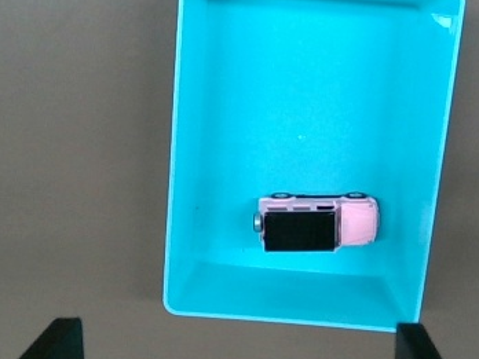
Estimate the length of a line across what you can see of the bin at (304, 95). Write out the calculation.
Physical span ≈ 23.4 cm
Opposite edges: (171, 136), (444, 159)
Span in the image = √((444 − 171)² + (159 − 136)²) = 274 px
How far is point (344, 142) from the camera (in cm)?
55.4
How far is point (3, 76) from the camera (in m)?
0.55
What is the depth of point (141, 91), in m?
0.55
